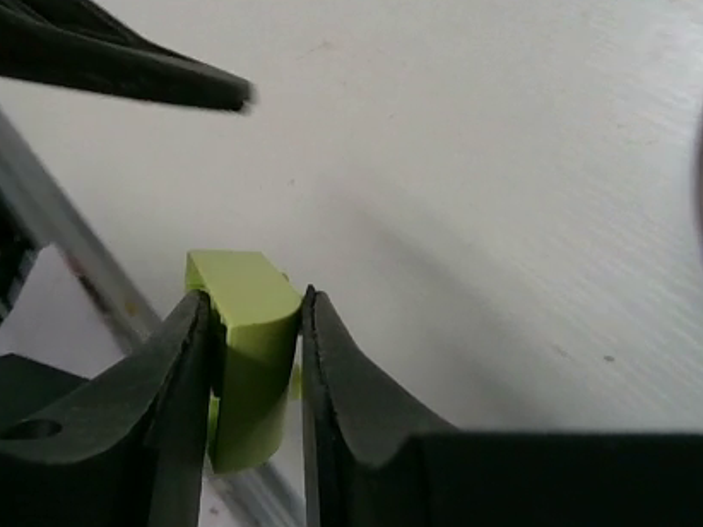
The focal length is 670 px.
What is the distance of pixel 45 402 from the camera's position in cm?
14.1

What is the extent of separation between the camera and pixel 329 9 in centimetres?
37.0

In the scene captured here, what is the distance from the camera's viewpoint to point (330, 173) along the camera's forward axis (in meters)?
0.367

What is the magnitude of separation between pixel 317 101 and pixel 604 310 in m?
0.187

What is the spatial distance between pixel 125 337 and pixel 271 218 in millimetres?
156

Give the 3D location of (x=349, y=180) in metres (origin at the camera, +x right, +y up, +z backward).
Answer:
(-0.002, 0.045, -0.359)

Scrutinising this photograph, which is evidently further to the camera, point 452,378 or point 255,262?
point 452,378

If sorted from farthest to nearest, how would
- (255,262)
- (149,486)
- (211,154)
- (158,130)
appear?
(158,130) → (211,154) → (255,262) → (149,486)

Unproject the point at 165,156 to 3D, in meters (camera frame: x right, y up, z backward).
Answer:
(-0.128, 0.073, -0.447)

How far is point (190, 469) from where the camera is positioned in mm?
102

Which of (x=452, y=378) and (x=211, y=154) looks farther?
(x=211, y=154)

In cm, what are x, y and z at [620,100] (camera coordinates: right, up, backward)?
(11.0, 6.8, -28.3)

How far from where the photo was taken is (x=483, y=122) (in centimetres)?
31.7

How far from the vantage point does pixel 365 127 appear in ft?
1.162

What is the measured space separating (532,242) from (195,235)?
219 millimetres

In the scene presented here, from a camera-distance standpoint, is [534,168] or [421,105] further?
[421,105]

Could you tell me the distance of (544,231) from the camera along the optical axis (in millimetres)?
300

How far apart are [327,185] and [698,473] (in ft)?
1.110

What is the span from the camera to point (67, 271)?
50.6cm

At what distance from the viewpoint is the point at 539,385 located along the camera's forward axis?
0.299 meters

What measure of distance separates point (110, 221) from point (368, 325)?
237mm

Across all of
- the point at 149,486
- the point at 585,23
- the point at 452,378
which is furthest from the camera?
the point at 452,378

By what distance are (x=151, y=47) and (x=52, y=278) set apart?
0.440 meters
